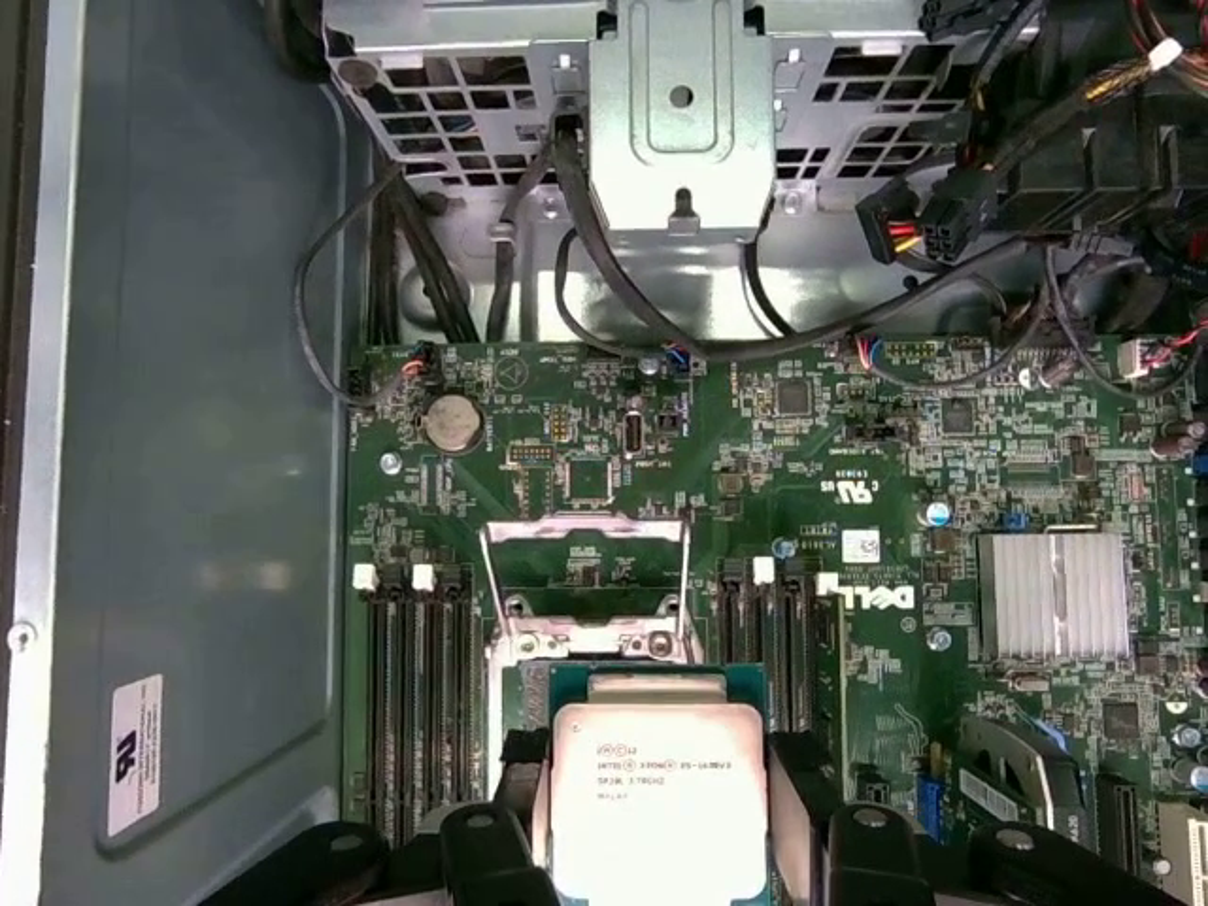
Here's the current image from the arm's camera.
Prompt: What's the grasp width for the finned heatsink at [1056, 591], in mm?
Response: Looks like 47 mm.

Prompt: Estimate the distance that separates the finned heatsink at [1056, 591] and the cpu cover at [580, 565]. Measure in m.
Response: 0.162 m or so.

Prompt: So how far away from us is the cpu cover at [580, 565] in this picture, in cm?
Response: 26.7 cm from the camera.

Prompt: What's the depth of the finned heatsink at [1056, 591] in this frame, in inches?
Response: 9.8 in.

